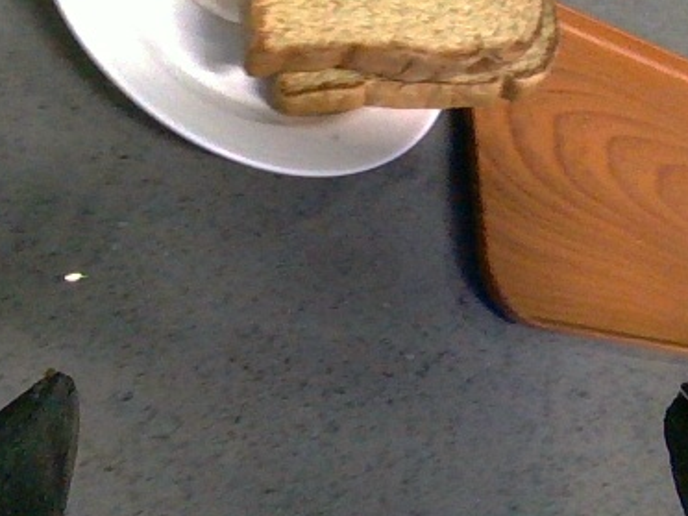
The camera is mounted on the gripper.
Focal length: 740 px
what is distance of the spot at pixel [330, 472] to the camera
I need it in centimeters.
It's roughly 29.0 centimeters from the lens.
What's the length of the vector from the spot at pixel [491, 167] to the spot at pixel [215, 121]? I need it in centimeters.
~16.6 centimeters
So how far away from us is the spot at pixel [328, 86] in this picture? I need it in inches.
Close to 12.7 inches.
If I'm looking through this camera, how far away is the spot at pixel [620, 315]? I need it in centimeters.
Roughly 41.1 centimeters from the viewpoint.
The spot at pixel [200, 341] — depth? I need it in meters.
Roughly 0.280 meters from the viewpoint.
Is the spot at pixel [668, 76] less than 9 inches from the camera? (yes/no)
no
